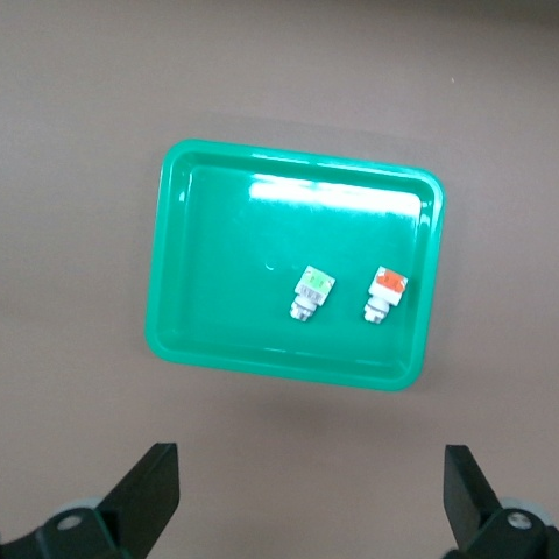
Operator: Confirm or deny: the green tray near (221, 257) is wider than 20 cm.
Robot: Yep
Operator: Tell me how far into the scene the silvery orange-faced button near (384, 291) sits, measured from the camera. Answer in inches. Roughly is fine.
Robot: 21 in
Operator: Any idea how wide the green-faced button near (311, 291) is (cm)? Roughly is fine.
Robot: 4 cm
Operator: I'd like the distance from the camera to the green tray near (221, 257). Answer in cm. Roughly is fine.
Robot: 56 cm
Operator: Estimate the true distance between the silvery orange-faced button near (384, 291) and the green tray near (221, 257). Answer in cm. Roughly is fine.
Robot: 20 cm
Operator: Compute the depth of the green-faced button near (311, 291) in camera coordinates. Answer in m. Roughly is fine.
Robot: 0.53 m
